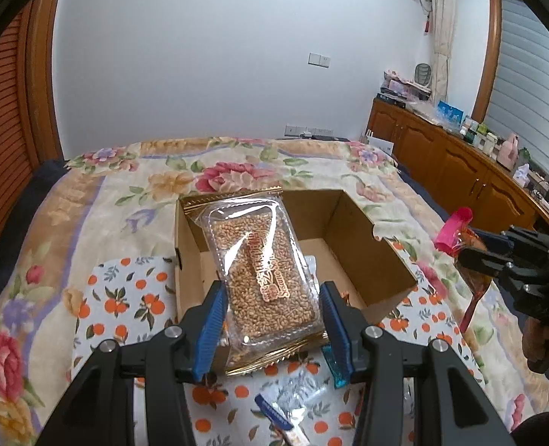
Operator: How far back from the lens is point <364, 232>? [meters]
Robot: 0.390 meters
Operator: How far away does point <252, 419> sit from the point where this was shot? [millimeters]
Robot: 219 millimeters
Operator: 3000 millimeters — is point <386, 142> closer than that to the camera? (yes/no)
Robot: Yes
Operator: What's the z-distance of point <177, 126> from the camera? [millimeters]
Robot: 1465 millimeters
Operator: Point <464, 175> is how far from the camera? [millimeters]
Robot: 1038 millimeters
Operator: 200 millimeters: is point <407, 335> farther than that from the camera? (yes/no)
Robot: Yes
